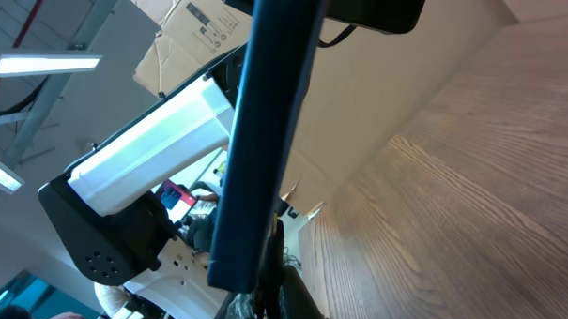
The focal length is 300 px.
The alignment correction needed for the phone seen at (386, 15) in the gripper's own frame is 4.7 centimetres to the right and 7.7 centimetres up.
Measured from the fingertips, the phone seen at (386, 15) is 11.7 centimetres away.
